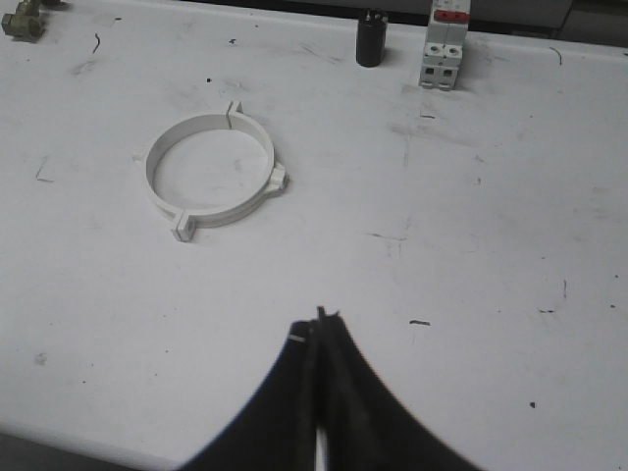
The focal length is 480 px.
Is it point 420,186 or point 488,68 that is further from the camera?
point 488,68

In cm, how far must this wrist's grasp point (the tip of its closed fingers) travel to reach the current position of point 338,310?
26.9

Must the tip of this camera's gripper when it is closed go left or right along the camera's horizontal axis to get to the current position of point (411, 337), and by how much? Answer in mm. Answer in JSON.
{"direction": "right", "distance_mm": 74}

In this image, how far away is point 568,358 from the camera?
356 mm

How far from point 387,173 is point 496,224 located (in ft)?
0.345

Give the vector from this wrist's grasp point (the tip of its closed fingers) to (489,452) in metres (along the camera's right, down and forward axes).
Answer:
(0.116, 0.121, 0.210)

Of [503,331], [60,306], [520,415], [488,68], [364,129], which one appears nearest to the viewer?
[520,415]

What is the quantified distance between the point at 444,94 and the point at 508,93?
6.3 cm

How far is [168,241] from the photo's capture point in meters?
0.421

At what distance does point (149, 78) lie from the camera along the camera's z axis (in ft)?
1.726

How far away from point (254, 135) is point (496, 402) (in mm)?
311

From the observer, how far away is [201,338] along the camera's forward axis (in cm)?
37.5

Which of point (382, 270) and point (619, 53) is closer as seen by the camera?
point (382, 270)

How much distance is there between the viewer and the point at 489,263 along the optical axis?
1.304 feet

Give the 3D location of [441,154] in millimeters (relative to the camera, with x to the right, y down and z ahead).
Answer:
(123, -66, 456)

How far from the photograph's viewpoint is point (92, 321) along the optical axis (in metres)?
0.386

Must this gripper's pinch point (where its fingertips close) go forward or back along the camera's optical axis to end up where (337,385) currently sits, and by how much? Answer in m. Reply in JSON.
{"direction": "back", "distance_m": 0.033}

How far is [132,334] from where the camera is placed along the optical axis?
0.379 metres

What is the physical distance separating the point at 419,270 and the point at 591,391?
0.476ft

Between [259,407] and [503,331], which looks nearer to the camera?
[259,407]

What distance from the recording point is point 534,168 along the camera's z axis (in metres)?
0.444

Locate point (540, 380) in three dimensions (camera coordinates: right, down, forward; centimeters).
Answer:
(16.4, 11.2, 34.9)

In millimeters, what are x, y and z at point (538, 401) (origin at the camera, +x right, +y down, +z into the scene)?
(159, 124, 342)

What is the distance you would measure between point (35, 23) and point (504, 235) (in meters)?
0.556

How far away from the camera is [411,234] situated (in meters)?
0.415

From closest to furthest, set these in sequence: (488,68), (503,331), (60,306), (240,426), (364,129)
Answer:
(240,426) < (503,331) < (60,306) < (364,129) < (488,68)

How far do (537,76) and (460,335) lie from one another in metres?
0.297
